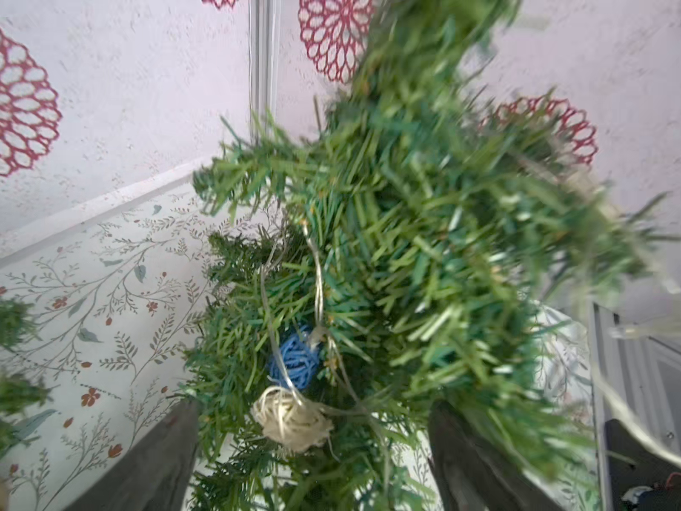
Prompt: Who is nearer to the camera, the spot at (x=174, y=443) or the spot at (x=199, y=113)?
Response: spot at (x=174, y=443)

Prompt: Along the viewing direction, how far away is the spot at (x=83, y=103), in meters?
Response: 0.362

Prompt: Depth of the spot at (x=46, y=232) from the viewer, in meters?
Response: 0.391

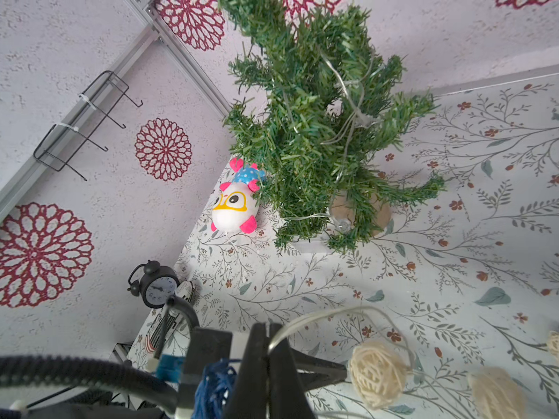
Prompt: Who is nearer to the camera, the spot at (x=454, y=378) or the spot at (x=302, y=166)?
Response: spot at (x=302, y=166)

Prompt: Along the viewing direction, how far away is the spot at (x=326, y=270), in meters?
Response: 0.423

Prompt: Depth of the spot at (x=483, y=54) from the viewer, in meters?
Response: 0.442

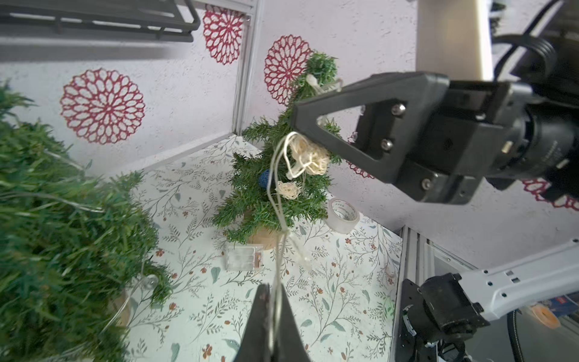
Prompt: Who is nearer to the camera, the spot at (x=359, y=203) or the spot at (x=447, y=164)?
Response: spot at (x=447, y=164)

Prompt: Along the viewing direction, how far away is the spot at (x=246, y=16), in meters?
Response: 0.653

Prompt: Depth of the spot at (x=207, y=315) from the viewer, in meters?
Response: 0.366

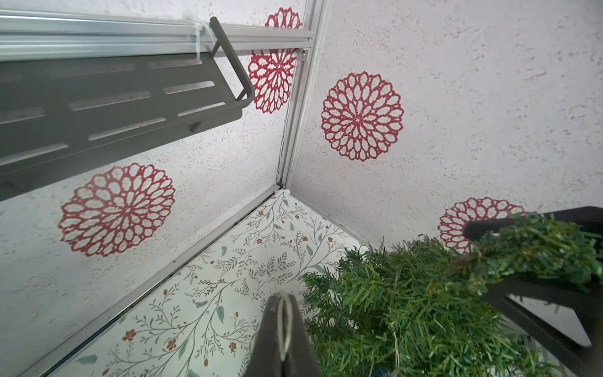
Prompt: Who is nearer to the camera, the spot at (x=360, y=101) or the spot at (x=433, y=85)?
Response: spot at (x=433, y=85)

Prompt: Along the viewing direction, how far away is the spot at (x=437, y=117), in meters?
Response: 0.439

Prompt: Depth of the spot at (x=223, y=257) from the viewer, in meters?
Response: 0.500

